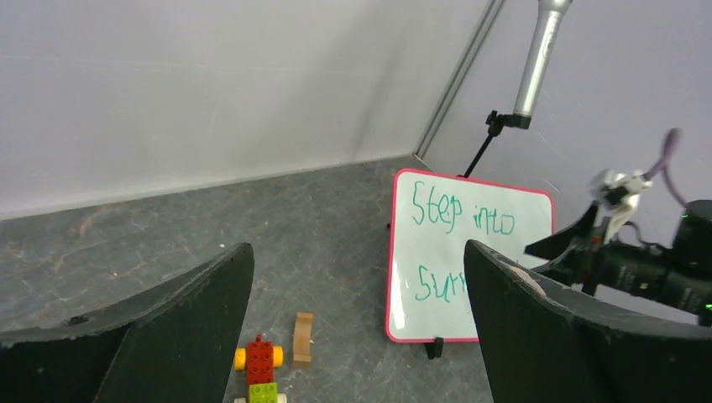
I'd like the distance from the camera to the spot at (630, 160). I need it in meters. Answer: 0.718 meters
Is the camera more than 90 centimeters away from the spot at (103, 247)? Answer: no
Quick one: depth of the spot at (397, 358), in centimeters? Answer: 57.3 centimeters
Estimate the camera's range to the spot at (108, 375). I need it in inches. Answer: 2.6 inches
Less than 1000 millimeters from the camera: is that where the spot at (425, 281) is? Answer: yes
